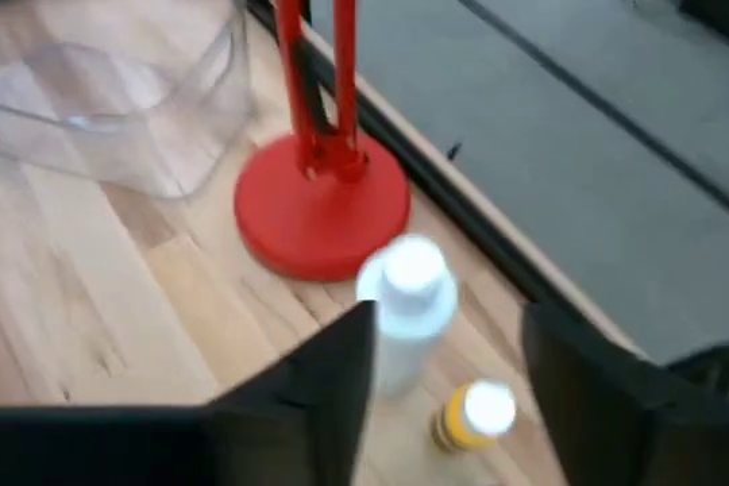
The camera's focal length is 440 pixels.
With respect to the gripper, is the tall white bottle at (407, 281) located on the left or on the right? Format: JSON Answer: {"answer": "left"}
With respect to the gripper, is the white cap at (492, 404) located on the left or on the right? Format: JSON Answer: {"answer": "right"}
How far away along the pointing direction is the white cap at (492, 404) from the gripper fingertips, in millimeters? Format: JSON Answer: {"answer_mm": 86}
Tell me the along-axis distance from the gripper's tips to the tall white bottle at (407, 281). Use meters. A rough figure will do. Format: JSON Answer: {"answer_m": 0.08}
